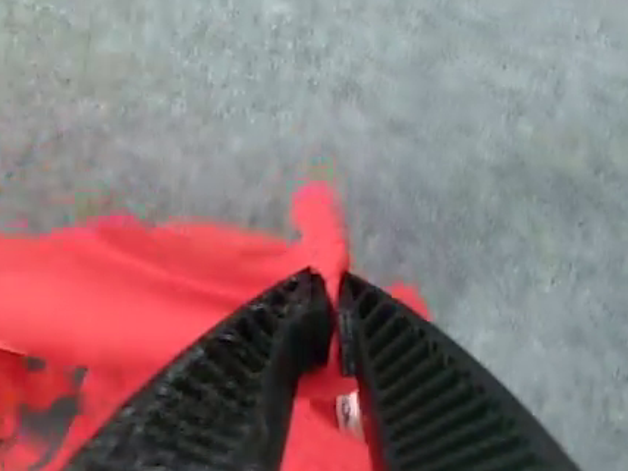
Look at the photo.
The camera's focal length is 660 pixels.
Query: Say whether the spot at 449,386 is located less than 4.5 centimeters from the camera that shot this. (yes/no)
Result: no
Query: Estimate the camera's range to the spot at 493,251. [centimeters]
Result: 32.3 centimeters
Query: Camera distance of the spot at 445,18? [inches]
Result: 13.3 inches
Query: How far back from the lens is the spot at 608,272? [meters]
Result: 0.324 meters
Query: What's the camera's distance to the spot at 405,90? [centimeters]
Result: 33.1 centimeters
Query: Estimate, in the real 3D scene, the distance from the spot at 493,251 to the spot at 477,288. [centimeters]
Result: 2.0 centimeters
